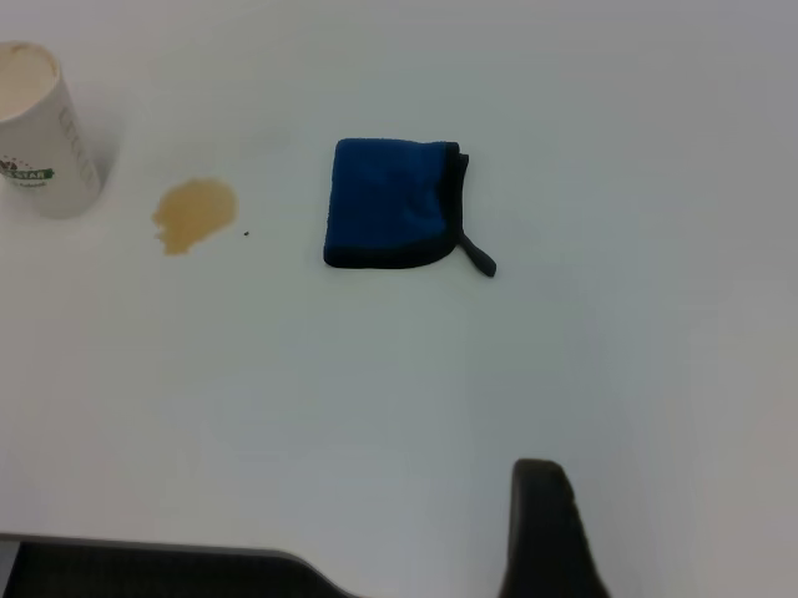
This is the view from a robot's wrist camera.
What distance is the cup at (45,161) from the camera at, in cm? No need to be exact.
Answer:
55 cm
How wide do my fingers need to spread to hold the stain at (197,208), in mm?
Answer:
69 mm
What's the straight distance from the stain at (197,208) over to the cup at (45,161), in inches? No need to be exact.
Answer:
4 in
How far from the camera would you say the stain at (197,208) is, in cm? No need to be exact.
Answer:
61 cm
